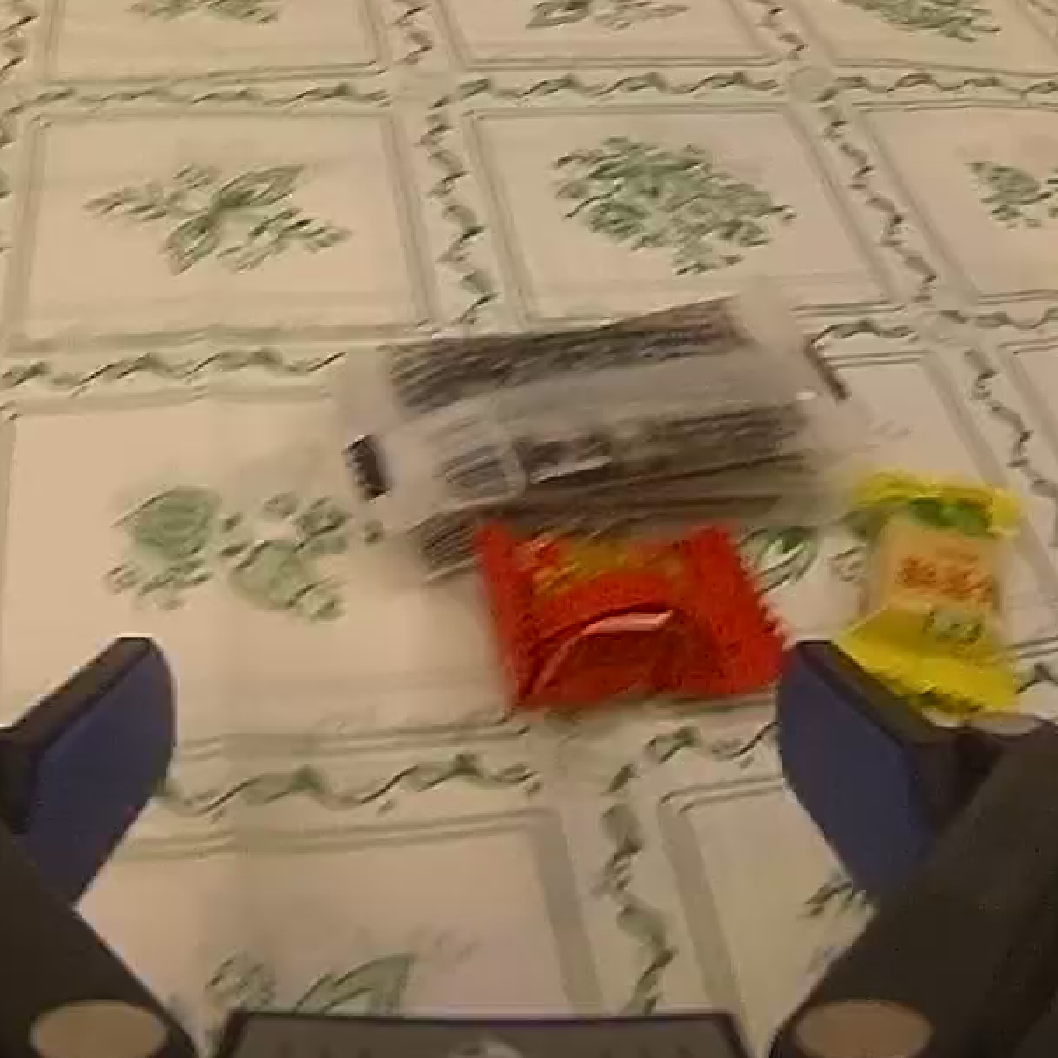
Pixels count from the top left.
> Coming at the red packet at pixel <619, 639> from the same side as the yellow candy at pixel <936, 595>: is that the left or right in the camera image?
right
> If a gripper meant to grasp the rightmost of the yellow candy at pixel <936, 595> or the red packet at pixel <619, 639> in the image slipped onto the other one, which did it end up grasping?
the red packet
